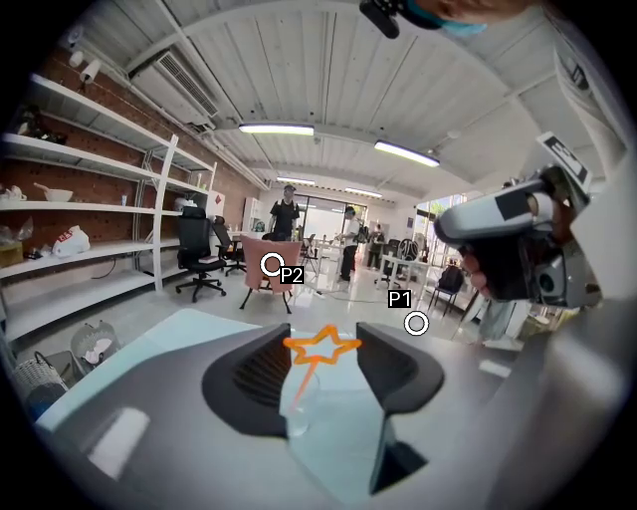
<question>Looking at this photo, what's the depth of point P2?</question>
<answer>around 1.46 metres</answer>
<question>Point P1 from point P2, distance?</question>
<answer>around 2.07 metres</answer>
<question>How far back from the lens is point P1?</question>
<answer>around 1.82 metres</answer>
